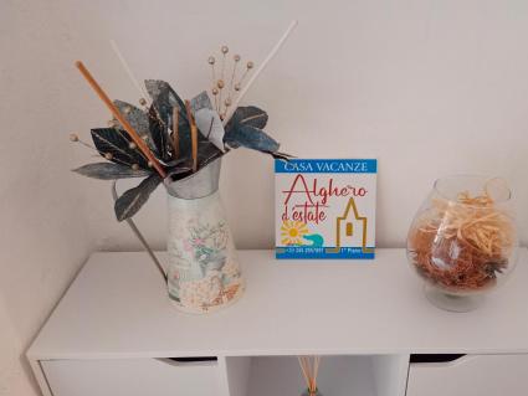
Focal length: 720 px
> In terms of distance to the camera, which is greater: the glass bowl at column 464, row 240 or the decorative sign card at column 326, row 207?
the decorative sign card
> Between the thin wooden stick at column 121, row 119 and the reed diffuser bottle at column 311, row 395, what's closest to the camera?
the thin wooden stick
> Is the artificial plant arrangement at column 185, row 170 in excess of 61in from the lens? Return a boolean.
false
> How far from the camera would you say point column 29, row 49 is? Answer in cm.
125.6cm
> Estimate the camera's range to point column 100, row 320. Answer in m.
1.334m
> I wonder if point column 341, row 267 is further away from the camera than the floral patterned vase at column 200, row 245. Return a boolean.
true
